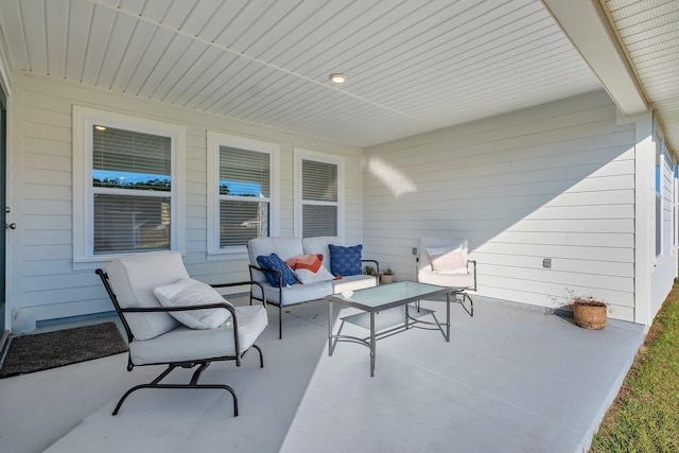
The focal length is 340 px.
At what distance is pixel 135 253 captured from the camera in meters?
4.18

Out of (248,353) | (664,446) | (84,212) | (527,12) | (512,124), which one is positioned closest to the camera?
(664,446)

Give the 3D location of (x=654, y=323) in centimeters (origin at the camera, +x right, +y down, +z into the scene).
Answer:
(369, 113, 397)

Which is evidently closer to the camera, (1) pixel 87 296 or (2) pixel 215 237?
(1) pixel 87 296

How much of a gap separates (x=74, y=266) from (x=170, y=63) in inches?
97.2

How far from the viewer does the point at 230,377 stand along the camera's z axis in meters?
2.53

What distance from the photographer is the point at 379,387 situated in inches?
92.2

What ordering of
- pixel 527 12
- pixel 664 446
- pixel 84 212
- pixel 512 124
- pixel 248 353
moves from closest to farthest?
pixel 664 446, pixel 527 12, pixel 248 353, pixel 84 212, pixel 512 124

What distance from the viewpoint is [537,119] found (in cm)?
430

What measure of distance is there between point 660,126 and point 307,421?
555 centimetres

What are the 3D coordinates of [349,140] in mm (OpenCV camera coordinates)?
(184, -1567, 6172)

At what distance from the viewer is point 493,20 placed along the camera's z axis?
253 cm

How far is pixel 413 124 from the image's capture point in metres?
5.19

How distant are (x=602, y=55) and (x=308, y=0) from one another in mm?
2138

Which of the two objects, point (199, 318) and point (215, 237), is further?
point (215, 237)

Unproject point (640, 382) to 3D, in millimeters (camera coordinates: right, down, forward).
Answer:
(2264, 1174, 2547)

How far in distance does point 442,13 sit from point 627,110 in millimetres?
2464

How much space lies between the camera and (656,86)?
3270mm

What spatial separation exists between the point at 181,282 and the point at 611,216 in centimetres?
438

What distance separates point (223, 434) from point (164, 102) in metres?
4.01

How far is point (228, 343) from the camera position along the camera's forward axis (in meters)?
2.11

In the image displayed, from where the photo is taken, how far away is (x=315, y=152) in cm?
600

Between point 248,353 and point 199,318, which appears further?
point 248,353
